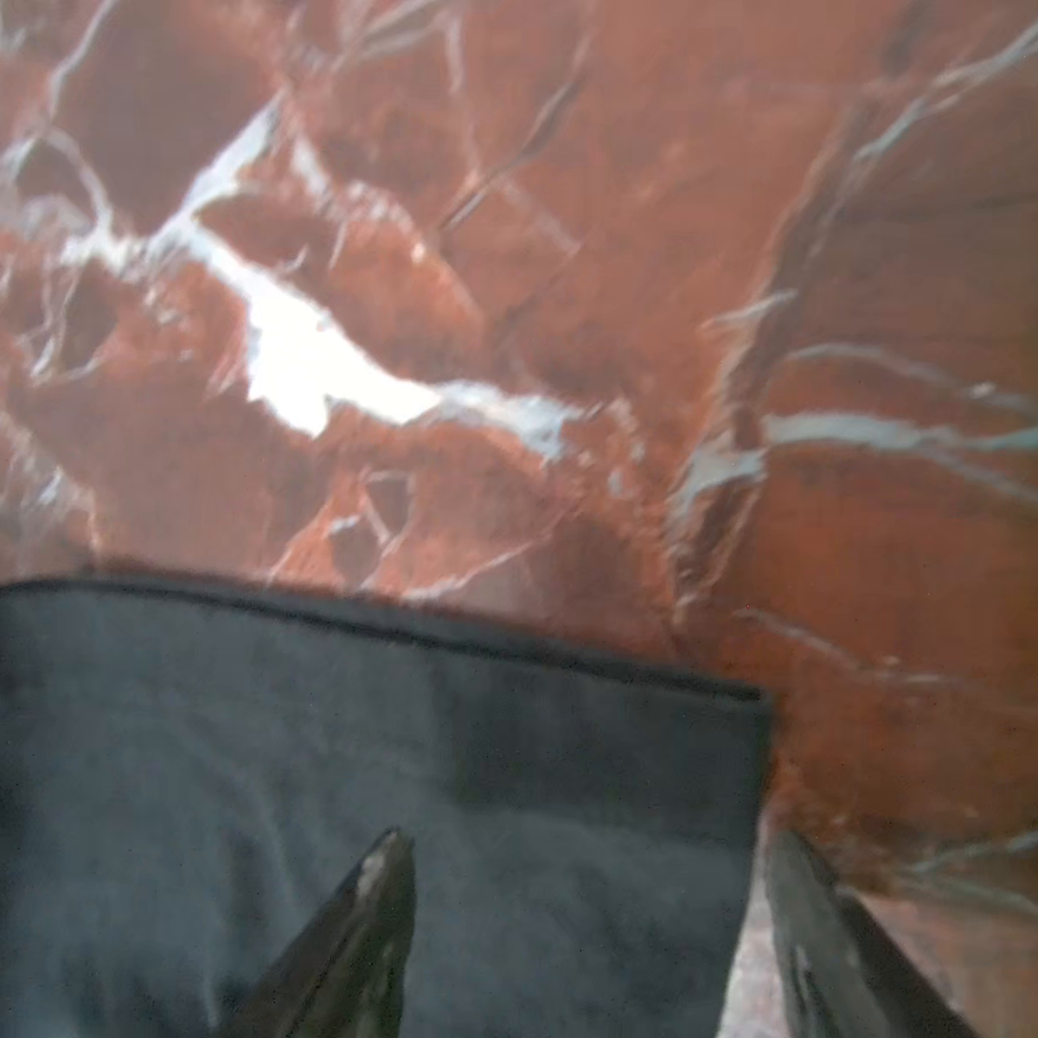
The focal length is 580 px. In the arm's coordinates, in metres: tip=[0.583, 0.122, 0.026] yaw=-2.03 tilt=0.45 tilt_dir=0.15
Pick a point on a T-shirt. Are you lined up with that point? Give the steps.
T-shirt: at (224, 737)
Going straight down, the gripper lands at: (592, 820)
Error right in the image ≈ -0.078 m
Error up in the image ≈ 0.006 m
Image right, in the arm's axes = (cos(yaw), sin(yaw)) = (cos(-2.03), sin(-2.03)) = (-0.443, -0.896)
Image up, in the arm's axes = (-sin(yaw), cos(yaw)) = (0.896, -0.443)
Move = error right × image right + error up × image up = -0.078 × (-0.443, -0.896) + 0.006 × (0.896, -0.443) = (0.040, 0.067) m
Goal = tip + move = (0.583, 0.122) + (0.040, 0.067) = (0.623, 0.189) m
Distance to move = √(0.040² + 0.067²) = 0.078 m
Lined up (within 0.02 m)? 0.078 ≥ 0.02, so no
